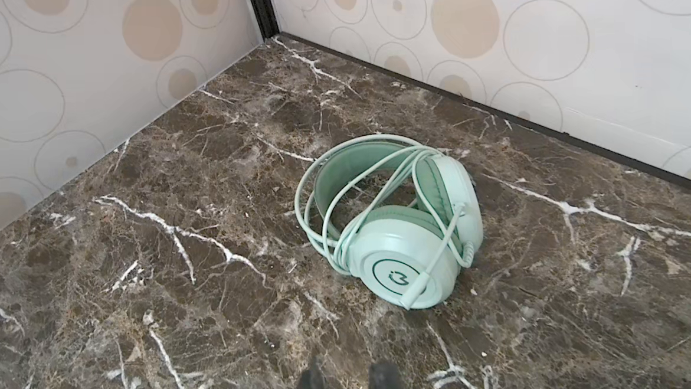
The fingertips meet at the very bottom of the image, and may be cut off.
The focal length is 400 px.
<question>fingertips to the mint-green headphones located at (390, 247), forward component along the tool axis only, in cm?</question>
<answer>approx. 21 cm</answer>
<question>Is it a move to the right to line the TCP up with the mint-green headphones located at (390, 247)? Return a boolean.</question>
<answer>true</answer>
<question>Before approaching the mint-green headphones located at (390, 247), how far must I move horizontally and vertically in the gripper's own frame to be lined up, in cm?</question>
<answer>4 cm to the right and 13 cm down</answer>
